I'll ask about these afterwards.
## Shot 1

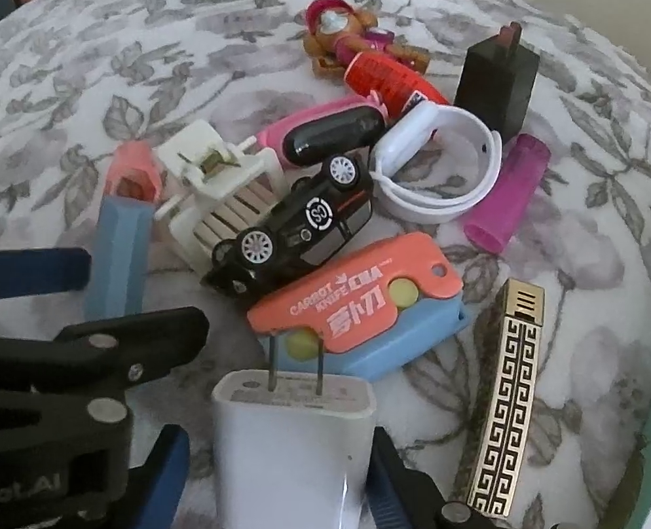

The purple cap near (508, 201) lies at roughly 16 centimetres from the camera.
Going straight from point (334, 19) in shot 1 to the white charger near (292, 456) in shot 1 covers 23 centimetres.
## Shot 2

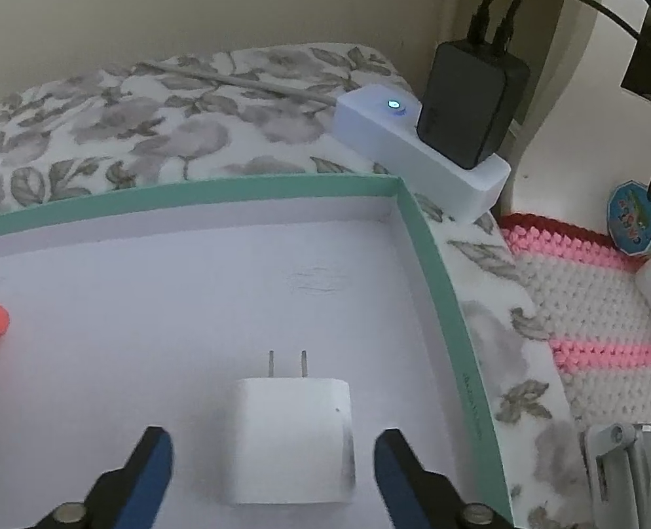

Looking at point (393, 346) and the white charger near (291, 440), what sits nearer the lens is the white charger near (291, 440).
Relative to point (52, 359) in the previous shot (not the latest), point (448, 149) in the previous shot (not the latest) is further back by 13 centimetres.
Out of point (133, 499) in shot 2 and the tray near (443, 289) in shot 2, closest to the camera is point (133, 499) in shot 2.
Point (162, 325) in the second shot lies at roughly 16 centimetres from the camera.
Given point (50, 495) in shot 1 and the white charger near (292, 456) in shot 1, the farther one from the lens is the white charger near (292, 456) in shot 1.
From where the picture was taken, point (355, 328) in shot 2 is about 17 centimetres away.
